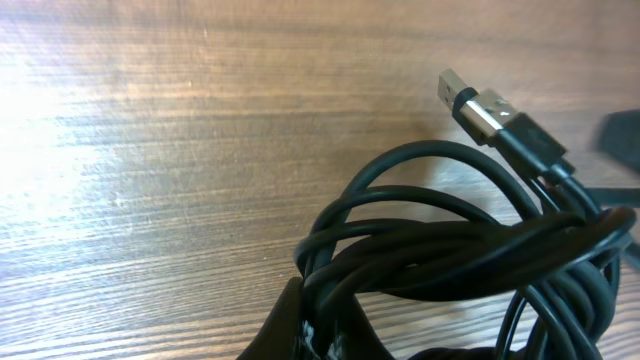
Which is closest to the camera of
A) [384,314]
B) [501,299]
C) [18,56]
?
[18,56]

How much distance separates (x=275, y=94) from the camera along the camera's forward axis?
0.203 metres

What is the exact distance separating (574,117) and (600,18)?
0.095 meters

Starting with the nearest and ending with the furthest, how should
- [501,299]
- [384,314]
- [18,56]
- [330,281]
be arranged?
[330,281]
[18,56]
[384,314]
[501,299]

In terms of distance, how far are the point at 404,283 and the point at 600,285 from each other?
0.076 meters

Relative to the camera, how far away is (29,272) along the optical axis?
167 mm

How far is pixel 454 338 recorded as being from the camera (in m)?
0.236

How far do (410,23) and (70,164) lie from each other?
232 mm

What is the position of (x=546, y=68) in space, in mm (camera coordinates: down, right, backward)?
(-93, 187, -265)

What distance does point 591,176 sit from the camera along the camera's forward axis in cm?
27.6

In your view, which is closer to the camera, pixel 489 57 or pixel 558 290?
pixel 558 290

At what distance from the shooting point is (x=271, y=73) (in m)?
0.203

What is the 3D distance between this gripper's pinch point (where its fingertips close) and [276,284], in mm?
114

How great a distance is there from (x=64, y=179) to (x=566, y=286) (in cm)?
23.2

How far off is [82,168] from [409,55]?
0.711 ft

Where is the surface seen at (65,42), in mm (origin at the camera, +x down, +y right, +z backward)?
(-75, -138, -173)

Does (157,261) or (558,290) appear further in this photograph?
(157,261)

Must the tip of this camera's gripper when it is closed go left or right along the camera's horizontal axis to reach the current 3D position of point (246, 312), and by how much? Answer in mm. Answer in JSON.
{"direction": "left", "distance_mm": 44}

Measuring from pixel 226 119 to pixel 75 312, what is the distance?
133 millimetres

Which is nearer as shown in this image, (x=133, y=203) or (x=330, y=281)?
(x=330, y=281)

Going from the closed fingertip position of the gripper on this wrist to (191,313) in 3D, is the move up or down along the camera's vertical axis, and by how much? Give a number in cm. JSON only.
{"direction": "down", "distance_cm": 4.4}

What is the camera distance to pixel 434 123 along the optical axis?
23.5 centimetres

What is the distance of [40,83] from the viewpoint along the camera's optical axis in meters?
0.170

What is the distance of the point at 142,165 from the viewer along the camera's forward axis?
0.182m

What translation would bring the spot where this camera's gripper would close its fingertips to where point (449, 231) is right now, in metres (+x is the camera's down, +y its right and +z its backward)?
(-0.018, 0.040, -0.003)

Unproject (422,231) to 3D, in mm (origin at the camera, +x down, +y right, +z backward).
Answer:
(15, 31, -98)

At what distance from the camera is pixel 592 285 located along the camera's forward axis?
10.9cm
